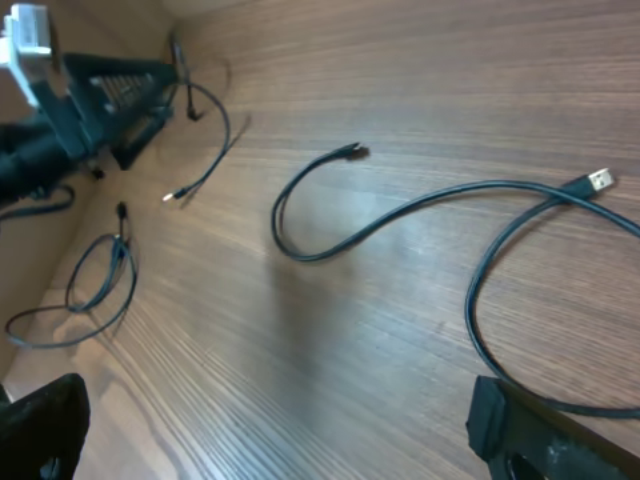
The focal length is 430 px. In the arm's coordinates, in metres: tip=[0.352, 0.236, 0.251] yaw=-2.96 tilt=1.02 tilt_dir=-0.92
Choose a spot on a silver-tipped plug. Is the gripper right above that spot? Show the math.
Silver-tipped plug: pixel (598, 179)
Going straight down, the gripper lands at: (519, 426)
Offset right in the picture ≈ 0.083 m
Offset up in the picture ≈ 0.160 m
Picture right, in the arm's axes = (cos(yaw), sin(yaw)) = (cos(-2.96), sin(-2.96)) = (-0.984, -0.181)
Picture up, in the arm's axes = (-sin(yaw), cos(yaw)) = (0.181, -0.984)
Move = offset right · picture right + offset up · picture up = 0.083 · (-0.984, -0.181) + 0.160 · (0.181, -0.984) = (-0.053, -0.172) m
New position = tip + move = (0.352, 0.236) + (-0.053, -0.172) = (0.299, 0.064) m
Distance to move = √((-0.053)² + (-0.172)²) = 0.180 m
Lined up (within 0.02 m)? 0.180 ≥ 0.02, so no
